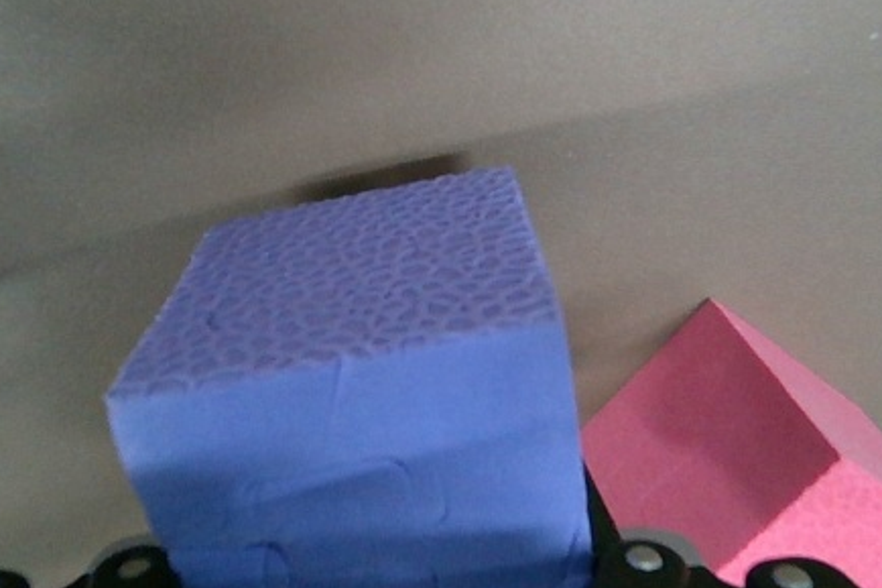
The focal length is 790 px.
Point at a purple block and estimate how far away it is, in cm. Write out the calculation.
Position in the image: (344, 416)
Edges: (140, 495), (574, 408)
Apparent size = sqrt((574 - 140)^2 + (495 - 408)^2) = 443 px
Real size: about 5.8 cm
Distance from the camera = focal length * real size / apparent size = 790 * 5.8 / 443 = 10.3 cm
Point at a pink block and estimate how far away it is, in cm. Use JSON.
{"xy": [724, 446], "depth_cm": 16.3}
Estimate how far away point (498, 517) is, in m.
0.108
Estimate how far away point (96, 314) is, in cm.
17.6
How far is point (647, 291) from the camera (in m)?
0.189
